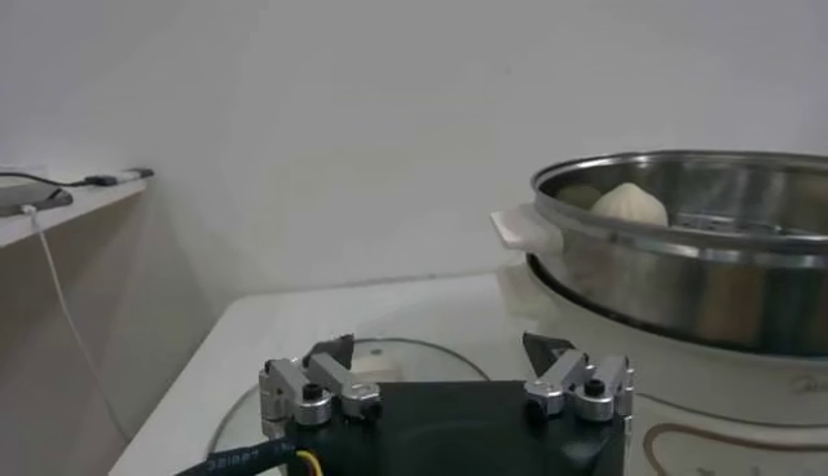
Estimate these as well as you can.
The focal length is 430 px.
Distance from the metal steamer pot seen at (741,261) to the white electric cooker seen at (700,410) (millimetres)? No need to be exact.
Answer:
110 millimetres
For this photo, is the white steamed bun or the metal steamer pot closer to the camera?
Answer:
the metal steamer pot
